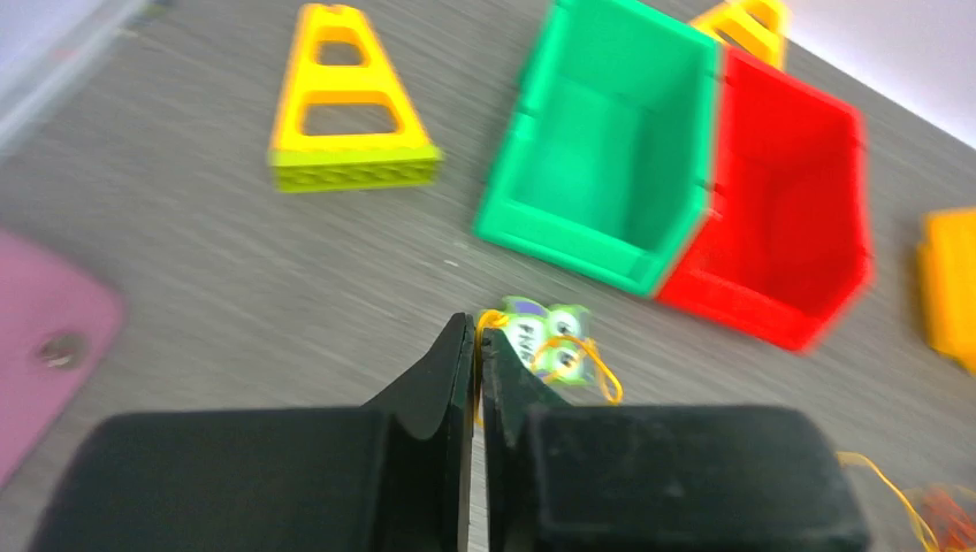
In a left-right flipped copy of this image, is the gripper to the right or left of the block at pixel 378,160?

left

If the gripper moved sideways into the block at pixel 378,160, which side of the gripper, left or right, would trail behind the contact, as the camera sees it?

right

